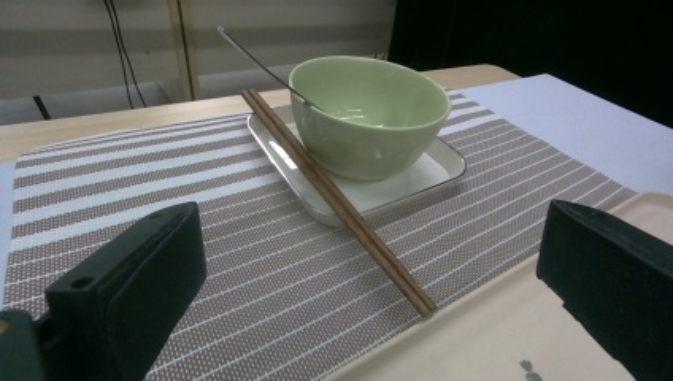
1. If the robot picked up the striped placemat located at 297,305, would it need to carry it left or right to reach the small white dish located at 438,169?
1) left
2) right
2
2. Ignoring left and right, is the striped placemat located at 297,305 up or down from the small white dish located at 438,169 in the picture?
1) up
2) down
2
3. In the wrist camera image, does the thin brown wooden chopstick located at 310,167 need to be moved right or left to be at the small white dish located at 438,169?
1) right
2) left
1
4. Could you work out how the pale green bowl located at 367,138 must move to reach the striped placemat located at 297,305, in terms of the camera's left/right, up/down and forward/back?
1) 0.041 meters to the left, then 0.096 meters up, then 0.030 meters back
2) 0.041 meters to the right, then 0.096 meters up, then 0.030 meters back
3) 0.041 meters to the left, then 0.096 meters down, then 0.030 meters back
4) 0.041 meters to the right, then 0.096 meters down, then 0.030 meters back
3
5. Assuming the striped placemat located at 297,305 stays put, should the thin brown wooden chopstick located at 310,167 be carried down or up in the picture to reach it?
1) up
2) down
2
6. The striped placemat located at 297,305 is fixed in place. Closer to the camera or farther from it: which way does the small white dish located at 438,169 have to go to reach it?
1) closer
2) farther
1
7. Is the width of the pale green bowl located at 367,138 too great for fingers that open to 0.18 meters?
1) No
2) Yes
1
